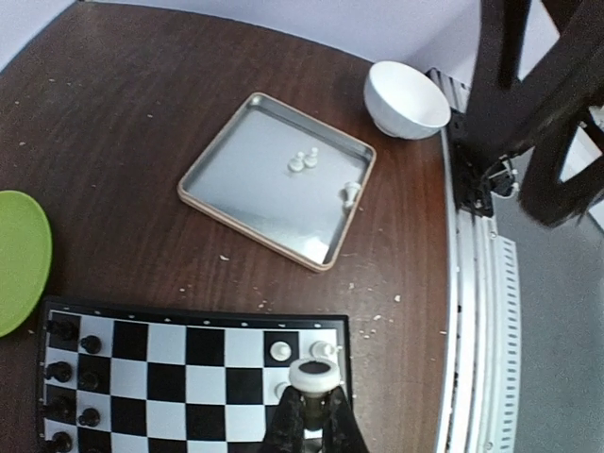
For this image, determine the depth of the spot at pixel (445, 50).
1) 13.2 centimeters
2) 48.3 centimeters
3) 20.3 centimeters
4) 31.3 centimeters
2
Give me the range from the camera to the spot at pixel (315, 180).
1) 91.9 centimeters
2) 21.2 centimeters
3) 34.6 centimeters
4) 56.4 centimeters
3
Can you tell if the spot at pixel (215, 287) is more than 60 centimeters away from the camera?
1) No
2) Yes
1
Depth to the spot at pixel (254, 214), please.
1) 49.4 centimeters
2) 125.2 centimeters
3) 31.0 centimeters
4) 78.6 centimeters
3
